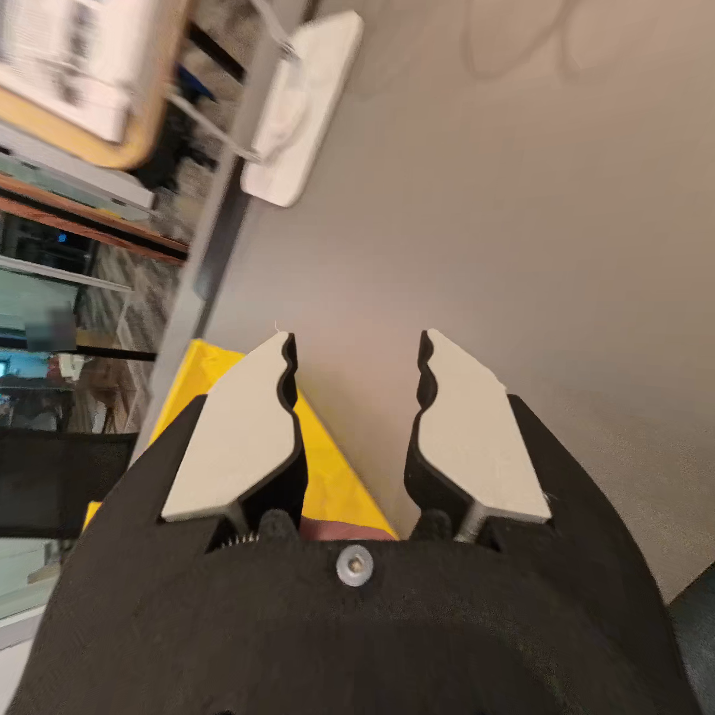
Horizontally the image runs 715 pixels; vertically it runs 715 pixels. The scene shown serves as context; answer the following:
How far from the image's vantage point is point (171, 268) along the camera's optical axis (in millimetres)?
2763

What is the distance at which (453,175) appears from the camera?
249 mm

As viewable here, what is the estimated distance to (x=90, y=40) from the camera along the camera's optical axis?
0.273m

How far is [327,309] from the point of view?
0.332 meters

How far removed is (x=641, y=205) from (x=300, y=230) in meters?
0.322

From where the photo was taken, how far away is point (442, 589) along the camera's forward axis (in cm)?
4.6

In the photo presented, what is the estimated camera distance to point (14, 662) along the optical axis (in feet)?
10.300

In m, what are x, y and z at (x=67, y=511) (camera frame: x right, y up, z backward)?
(-0.966, -0.514, -1.001)

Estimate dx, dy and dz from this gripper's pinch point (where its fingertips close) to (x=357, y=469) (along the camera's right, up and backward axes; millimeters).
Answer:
(0, -115, -139)

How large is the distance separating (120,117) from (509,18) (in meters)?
0.351

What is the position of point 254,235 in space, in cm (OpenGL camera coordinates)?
(-15.5, 18.4, -45.3)

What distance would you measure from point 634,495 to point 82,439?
1.259m

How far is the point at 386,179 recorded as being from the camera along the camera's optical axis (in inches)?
11.65

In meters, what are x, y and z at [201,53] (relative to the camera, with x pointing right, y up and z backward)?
(-1.520, 2.963, -2.919)

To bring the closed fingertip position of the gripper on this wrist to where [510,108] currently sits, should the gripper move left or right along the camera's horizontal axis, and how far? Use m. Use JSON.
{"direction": "right", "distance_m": 0.114}

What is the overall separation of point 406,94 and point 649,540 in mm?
388

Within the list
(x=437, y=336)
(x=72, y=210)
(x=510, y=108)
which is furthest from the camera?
(x=72, y=210)

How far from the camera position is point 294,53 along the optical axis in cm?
39.5

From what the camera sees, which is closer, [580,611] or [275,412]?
[580,611]

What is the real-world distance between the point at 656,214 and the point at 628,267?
0.030 m

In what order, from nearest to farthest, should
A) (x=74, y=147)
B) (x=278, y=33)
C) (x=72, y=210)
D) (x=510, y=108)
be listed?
(x=510, y=108), (x=74, y=147), (x=278, y=33), (x=72, y=210)

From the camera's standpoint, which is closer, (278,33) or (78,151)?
(78,151)

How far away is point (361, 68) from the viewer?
13.20 inches

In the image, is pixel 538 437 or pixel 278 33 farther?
pixel 278 33

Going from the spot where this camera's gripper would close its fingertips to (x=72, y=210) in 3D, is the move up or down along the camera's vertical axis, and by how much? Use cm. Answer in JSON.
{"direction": "up", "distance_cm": 96.1}

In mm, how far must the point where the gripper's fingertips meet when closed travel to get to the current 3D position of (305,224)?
286

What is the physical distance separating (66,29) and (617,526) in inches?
19.83
